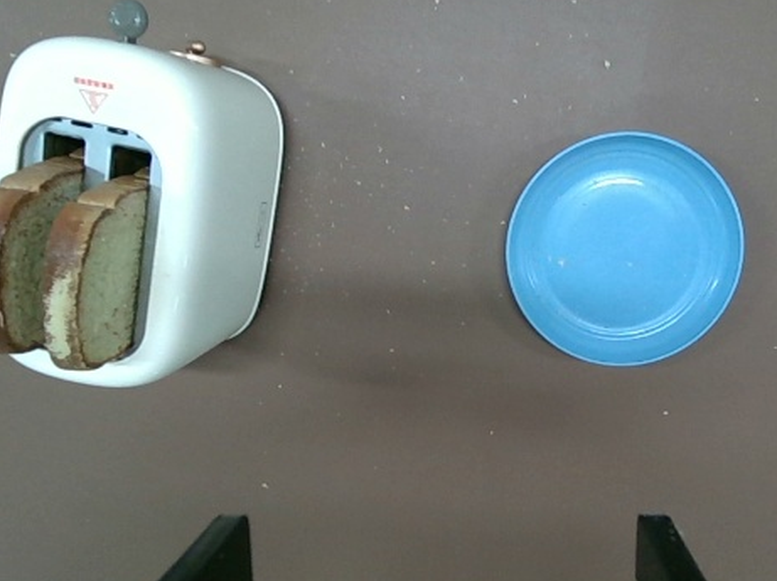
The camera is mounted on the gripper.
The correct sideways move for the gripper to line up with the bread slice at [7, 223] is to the left.
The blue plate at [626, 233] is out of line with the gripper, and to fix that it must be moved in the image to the left.
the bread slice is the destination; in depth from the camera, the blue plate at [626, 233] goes closer
